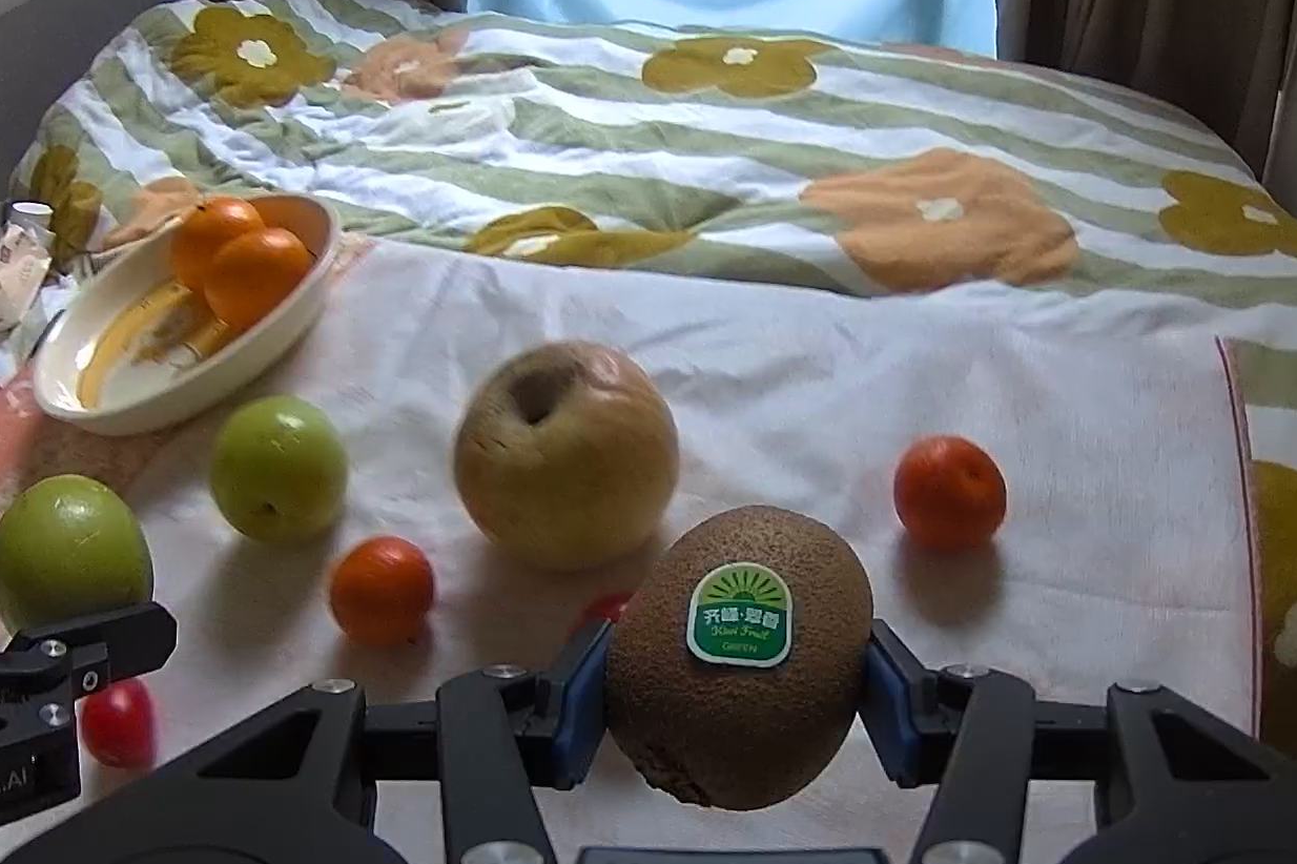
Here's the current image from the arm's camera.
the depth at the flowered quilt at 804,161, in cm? 85.1
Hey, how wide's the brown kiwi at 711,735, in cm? 4.0
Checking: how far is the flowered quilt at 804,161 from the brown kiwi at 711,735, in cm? 83.4
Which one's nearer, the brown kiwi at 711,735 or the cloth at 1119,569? brown kiwi
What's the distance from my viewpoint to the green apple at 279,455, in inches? 9.5
